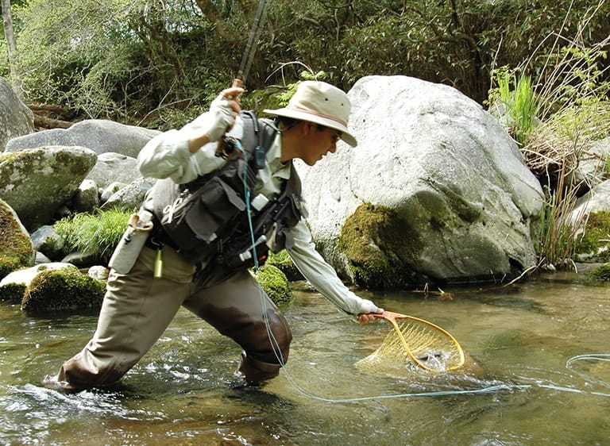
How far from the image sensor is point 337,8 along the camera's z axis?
46.1ft

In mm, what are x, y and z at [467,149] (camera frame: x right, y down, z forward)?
(1697, -768, 6645)

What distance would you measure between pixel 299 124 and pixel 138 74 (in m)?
14.6

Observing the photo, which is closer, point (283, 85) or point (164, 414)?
point (164, 414)

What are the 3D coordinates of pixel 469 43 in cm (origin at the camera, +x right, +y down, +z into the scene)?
(300, -328, 1159)

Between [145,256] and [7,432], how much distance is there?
1.10 meters

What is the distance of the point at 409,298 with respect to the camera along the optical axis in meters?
6.25

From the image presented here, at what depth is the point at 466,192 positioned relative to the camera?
21.1ft

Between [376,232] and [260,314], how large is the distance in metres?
3.14

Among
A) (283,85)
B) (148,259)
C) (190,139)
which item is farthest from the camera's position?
(283,85)

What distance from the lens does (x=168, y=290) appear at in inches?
128

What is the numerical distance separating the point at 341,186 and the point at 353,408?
3.75m

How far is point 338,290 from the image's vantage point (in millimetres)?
3598

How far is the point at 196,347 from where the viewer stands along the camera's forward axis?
479 cm

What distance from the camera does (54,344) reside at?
4785 millimetres

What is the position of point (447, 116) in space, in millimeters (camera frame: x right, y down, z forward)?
(1546, -1158, 6895)

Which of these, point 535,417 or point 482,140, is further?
point 482,140

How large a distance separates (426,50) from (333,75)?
8.62 ft

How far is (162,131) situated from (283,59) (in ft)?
10.9

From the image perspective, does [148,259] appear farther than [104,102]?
No

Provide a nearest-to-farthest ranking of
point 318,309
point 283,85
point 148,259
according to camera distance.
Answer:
point 148,259 < point 318,309 < point 283,85

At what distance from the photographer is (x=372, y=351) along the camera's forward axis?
15.5ft

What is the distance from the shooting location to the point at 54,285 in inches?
229
